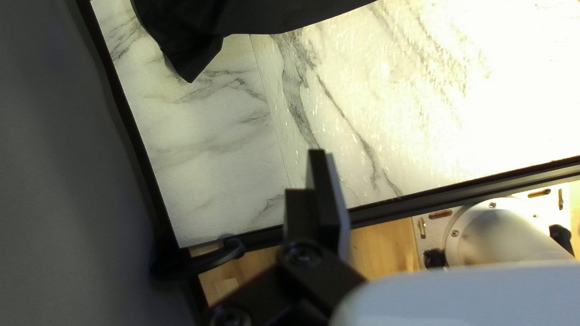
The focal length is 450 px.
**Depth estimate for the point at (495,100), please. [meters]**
about 0.536 meters

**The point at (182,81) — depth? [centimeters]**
about 52.1 centimeters

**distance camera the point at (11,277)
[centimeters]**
about 32.7 centimeters

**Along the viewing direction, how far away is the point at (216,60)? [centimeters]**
about 51.5 centimeters

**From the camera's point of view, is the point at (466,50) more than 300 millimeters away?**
yes

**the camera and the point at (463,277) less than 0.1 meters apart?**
yes

